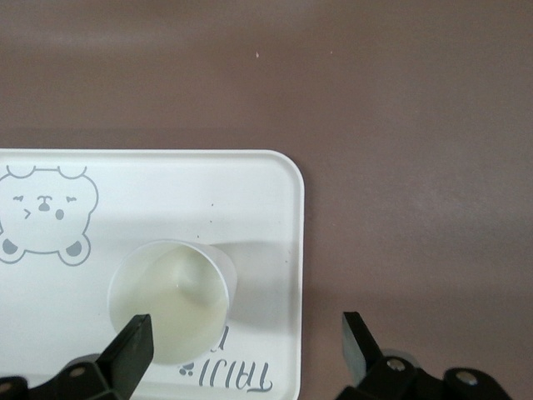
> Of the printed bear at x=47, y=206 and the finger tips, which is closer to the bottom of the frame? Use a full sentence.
The finger tips are closer to the bottom edge than the printed bear at x=47, y=206.
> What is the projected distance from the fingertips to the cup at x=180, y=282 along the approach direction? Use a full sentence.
Along the gripper's pointing direction, the cup at x=180, y=282 lies ahead of the fingertips by 11.2 centimetres.
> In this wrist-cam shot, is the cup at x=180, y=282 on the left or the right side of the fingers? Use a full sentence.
The side of the gripper that the cup at x=180, y=282 is on is the left.
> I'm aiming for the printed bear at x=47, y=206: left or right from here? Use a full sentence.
For alignment with the printed bear at x=47, y=206, the direction of travel is left.
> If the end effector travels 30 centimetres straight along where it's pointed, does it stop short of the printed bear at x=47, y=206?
No
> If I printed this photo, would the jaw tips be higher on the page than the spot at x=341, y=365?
Yes.
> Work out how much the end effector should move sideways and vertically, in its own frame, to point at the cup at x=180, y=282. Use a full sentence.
Aligning the claw with the cup at x=180, y=282 in the gripper's own frame takes 6.4 centimetres left and 2.4 centimetres down.
